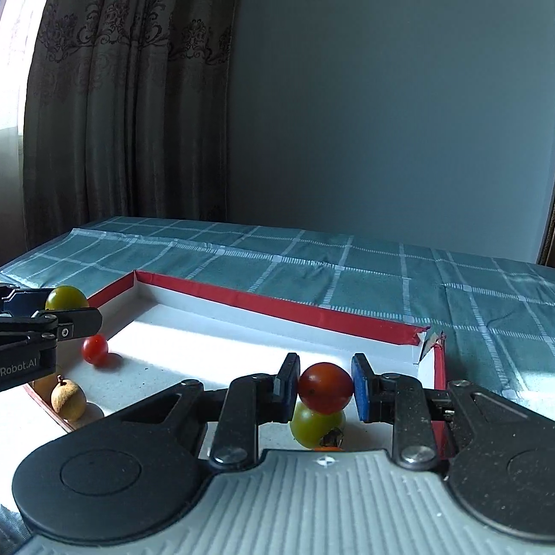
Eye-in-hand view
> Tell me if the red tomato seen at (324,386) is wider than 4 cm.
No
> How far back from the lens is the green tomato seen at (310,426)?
17.2 cm
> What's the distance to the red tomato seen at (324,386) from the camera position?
11.8 cm
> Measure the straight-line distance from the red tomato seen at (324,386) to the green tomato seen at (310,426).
6.9 cm
